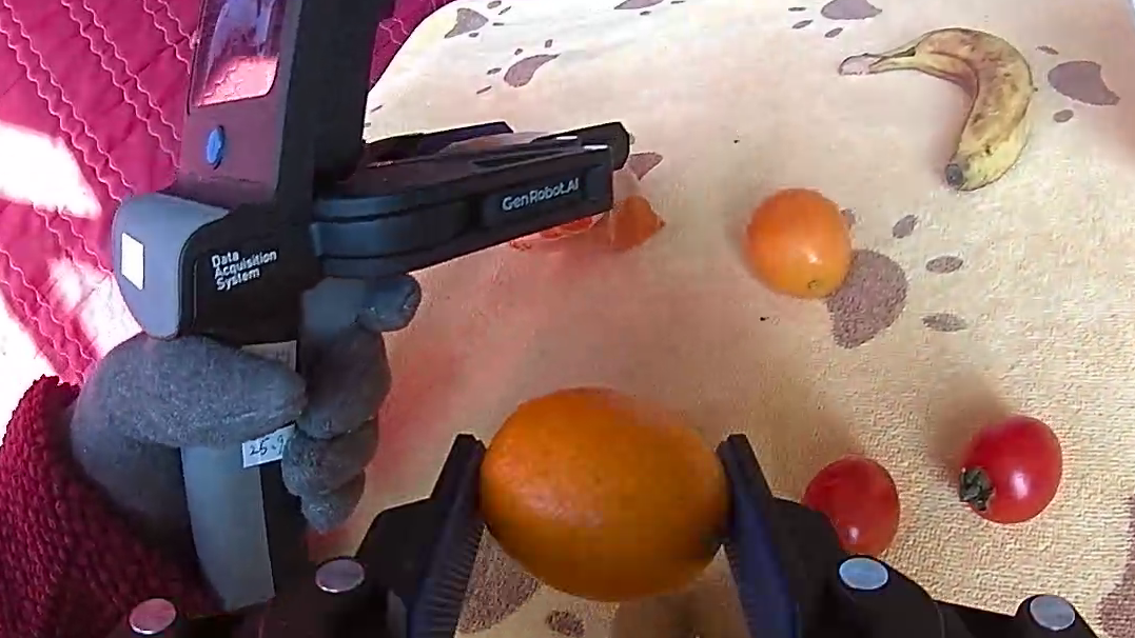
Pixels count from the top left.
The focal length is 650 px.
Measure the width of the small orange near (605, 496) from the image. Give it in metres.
It measures about 0.043 m.

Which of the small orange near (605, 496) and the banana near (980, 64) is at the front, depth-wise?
That's the small orange.

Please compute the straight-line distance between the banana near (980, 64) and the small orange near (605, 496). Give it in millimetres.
It comes to 267 mm.

